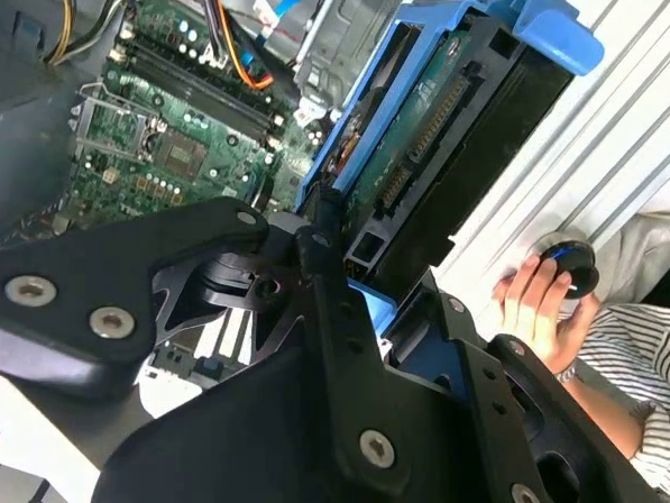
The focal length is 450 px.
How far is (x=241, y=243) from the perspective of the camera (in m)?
0.11

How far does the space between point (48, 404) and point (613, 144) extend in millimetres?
516

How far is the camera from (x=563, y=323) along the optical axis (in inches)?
19.73

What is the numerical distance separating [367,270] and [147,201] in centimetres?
38.8

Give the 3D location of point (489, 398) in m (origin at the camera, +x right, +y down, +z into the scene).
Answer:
(0.031, 0.029, 0.089)

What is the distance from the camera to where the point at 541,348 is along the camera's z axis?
0.49 meters

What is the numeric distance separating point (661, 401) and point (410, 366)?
794 millimetres

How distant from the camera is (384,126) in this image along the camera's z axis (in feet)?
0.48

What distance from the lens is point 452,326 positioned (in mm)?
118

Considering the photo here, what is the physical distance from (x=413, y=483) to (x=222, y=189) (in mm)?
415

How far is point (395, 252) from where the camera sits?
131 millimetres

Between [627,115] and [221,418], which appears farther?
[627,115]

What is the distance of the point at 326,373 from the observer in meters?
0.07

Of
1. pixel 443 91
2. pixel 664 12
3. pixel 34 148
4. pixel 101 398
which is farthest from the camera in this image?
pixel 664 12

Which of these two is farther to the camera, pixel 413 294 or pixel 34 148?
pixel 34 148

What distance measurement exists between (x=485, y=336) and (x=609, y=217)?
0.665 ft

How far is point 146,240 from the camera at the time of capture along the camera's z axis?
8.9 centimetres

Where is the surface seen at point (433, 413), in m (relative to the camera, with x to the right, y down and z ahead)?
(0.019, 0.032, 0.087)

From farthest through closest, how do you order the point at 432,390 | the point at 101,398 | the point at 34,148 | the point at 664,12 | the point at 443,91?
the point at 664,12 > the point at 34,148 > the point at 443,91 > the point at 432,390 > the point at 101,398

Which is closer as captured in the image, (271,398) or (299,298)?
(271,398)

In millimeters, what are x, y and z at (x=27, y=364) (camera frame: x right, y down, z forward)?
(-44, 16, 63)

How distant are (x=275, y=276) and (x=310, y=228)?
19mm

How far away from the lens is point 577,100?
16.74 inches
